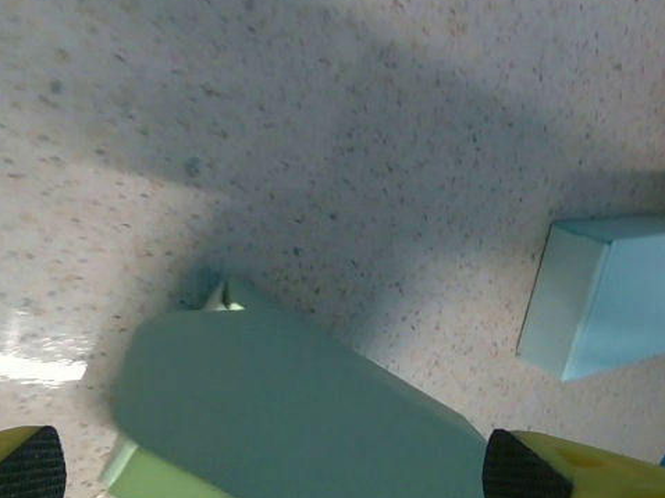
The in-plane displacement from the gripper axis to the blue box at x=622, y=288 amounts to 230 mm to the right and 107 mm down.
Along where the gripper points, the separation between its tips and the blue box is 243 mm.
